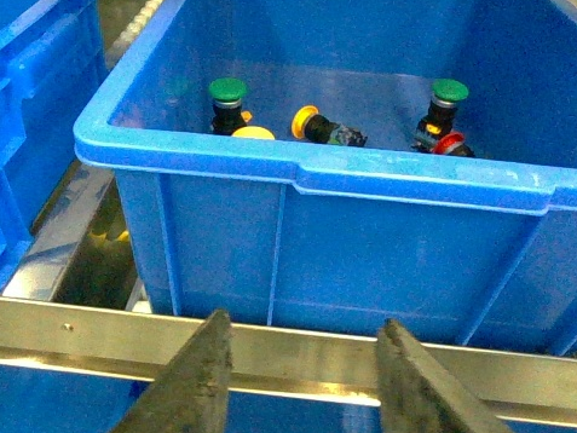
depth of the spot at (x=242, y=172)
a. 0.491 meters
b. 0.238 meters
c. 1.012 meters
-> b
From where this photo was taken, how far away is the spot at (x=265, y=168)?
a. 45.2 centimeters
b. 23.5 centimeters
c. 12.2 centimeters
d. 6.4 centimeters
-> b
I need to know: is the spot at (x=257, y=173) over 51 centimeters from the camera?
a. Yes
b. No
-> b
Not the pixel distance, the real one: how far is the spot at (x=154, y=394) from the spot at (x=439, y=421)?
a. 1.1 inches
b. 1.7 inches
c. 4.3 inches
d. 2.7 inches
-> b
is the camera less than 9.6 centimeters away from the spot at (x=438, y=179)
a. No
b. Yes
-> a
